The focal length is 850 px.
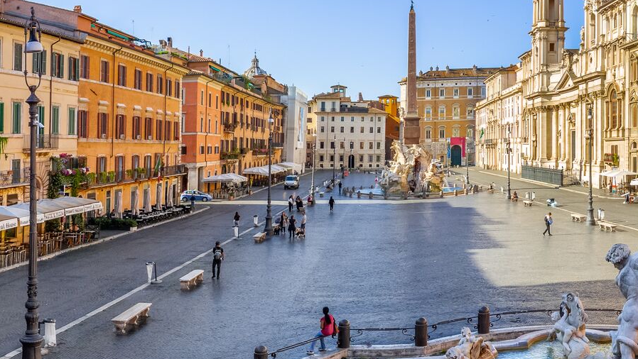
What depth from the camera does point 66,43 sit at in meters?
42.6

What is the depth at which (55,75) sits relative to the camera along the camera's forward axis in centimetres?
4125

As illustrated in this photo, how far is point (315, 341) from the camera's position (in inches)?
708

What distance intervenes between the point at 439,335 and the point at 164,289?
35.5 ft

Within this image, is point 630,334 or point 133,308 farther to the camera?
point 133,308

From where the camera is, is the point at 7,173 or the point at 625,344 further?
the point at 7,173

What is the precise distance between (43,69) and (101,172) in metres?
7.57

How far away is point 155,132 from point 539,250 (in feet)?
94.8

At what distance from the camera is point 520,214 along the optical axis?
185 feet

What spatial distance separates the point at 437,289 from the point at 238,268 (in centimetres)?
866

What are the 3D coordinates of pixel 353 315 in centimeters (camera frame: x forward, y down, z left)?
(2229, 359, -93)

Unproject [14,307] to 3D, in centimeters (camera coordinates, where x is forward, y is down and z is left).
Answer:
(2387, 351, 820)

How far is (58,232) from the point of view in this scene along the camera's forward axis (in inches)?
1527

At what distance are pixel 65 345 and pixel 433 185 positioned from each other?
61631mm

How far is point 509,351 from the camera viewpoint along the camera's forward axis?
17.0 meters

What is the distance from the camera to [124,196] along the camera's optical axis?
51234 millimetres

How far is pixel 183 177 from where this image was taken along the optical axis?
6483 cm

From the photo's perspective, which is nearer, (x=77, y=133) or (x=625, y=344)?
(x=625, y=344)

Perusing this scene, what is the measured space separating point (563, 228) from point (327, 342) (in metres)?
29.8

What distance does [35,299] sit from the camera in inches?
627

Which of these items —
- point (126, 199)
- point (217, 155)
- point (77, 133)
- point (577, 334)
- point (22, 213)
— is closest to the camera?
point (577, 334)

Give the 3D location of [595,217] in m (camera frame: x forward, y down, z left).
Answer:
(47.43, 2.18, -15.75)

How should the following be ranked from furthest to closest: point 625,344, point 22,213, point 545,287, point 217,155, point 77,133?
point 217,155
point 77,133
point 22,213
point 545,287
point 625,344
